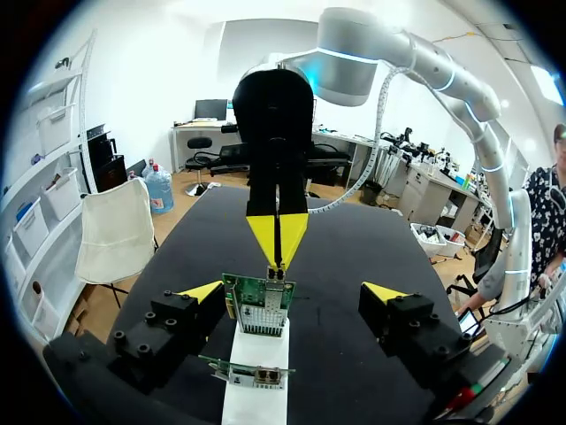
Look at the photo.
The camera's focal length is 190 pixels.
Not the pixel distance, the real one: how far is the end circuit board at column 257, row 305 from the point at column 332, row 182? Roughly 2.614 meters.
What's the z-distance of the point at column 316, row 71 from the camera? Roughly 0.211 meters.
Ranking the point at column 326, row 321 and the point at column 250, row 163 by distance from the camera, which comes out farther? The point at column 326, row 321.
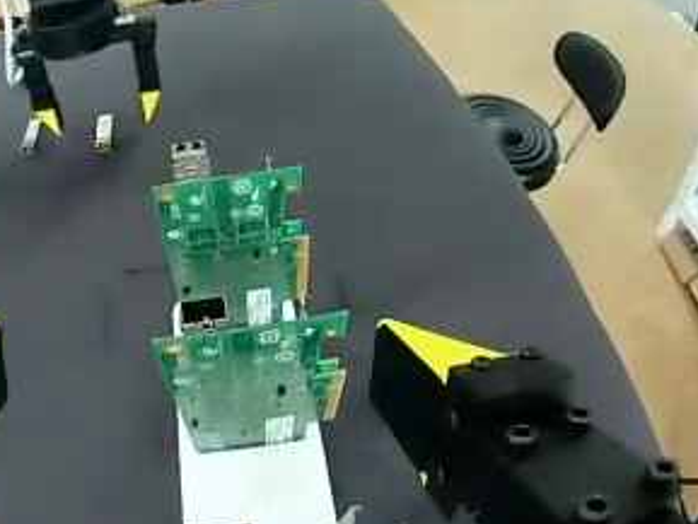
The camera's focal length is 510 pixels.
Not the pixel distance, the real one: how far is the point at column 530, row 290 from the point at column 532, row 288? Roughly 0.003 meters.
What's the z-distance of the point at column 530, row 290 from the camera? Roughly 0.367 meters.
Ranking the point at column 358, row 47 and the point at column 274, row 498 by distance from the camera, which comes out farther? The point at column 358, row 47.
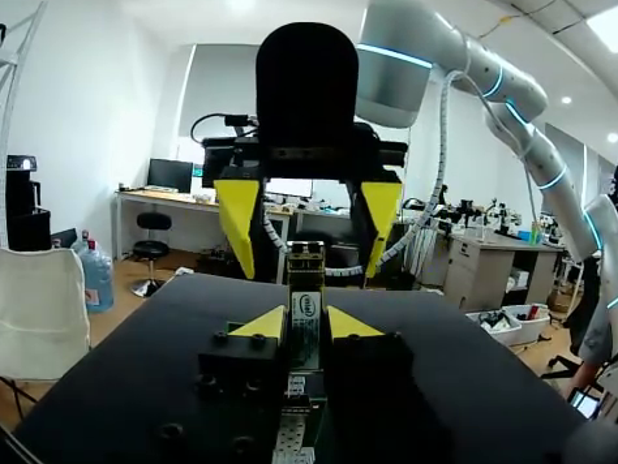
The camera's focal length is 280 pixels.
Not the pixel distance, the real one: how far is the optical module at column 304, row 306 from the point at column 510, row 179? Roughly 3.606 meters.
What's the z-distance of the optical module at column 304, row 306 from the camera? Roughly 0.103 meters.
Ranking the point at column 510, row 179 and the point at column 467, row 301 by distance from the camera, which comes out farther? The point at column 510, row 179.
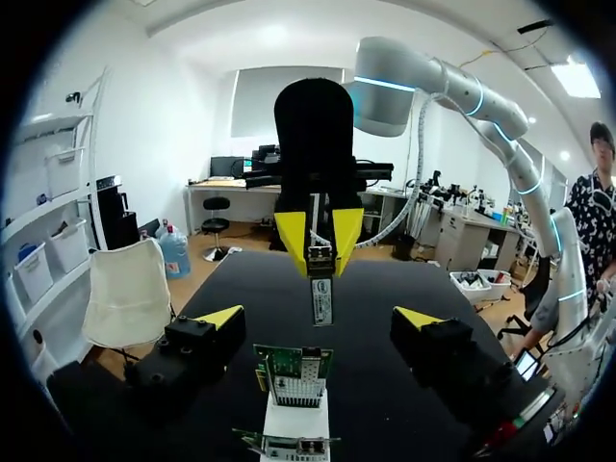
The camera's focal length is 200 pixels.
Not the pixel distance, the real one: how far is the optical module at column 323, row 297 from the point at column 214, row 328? Roughly 0.068 meters.
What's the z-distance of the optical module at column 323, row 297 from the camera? Roughly 0.119 meters.
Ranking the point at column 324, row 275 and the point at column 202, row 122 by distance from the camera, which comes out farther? The point at column 202, row 122.
